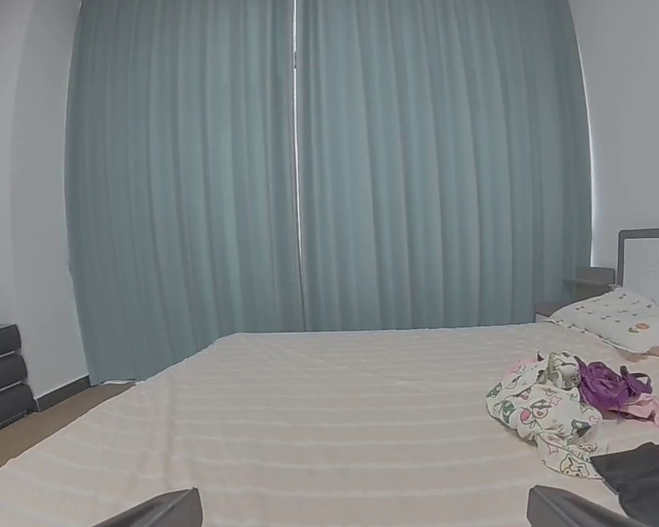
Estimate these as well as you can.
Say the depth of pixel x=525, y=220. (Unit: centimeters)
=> 184.2
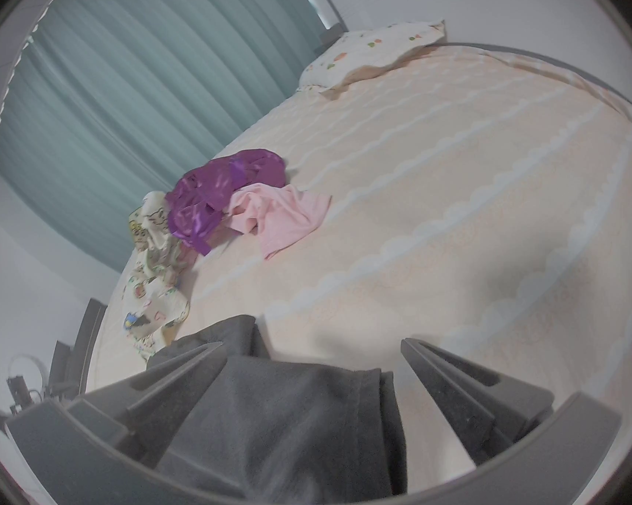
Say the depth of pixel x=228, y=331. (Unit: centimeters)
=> 14.6
